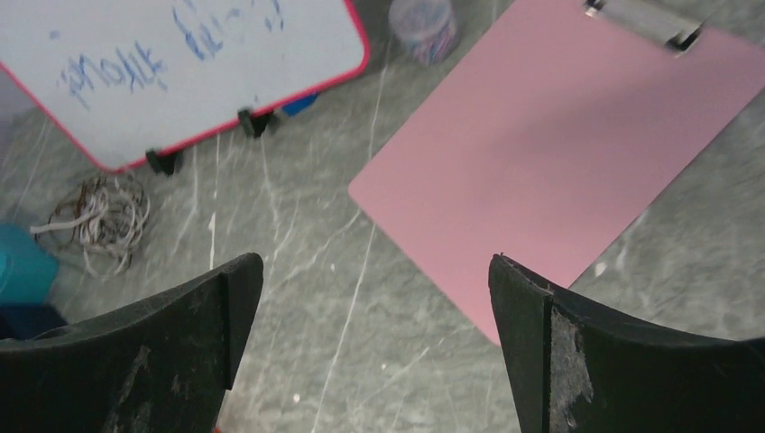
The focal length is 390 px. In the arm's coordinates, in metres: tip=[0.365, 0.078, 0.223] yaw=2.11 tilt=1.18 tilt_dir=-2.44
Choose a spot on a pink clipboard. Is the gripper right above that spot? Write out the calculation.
Pink clipboard: pixel (569, 116)
Where the gripper would land: (472, 298)
Gap right in the image ≈ 0.094 m
Gap up in the image ≈ 0.155 m
Image right, in the arm's axes = (cos(yaw), sin(yaw)) = (cos(2.11), sin(2.11)) = (-0.513, 0.858)
Image up, in the arm's axes = (-sin(yaw), cos(yaw)) = (-0.858, -0.513)
Move = gap right × image right + gap up × image up = 0.094 × (-0.513, 0.858) + 0.155 × (-0.858, -0.513) = (-0.181, 0.001) m
Target = tip + move = (0.365, 0.078) + (-0.181, 0.001) = (0.184, 0.079) m
Length of the move = √((-0.181)² + 0.001²) = 0.181 m
Lined up (within 0.02 m)? 0.181 ≥ 0.02, so no
